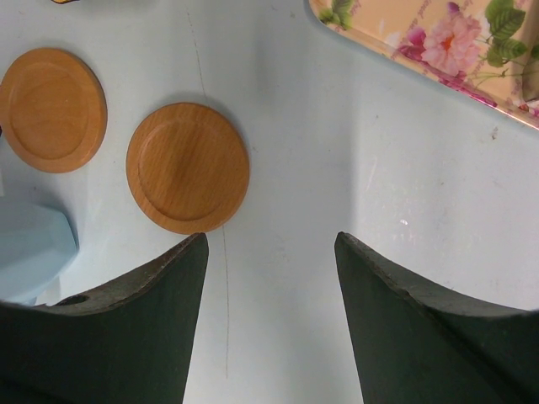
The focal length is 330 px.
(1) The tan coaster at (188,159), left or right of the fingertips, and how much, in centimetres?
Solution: left by 5.6
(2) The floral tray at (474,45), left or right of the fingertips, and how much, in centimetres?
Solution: right by 11.3
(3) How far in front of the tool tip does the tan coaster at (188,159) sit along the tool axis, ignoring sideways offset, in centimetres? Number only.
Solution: 8.2
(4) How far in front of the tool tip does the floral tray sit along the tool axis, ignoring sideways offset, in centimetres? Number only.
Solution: 10.0
